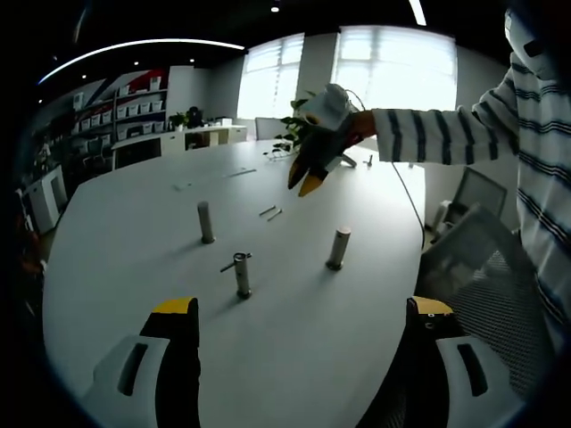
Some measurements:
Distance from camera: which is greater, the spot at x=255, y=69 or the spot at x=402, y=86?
spot at x=255, y=69

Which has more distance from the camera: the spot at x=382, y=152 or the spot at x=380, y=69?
spot at x=380, y=69

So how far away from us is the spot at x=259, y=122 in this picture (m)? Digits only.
1.57

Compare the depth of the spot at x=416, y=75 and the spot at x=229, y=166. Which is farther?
spot at x=416, y=75

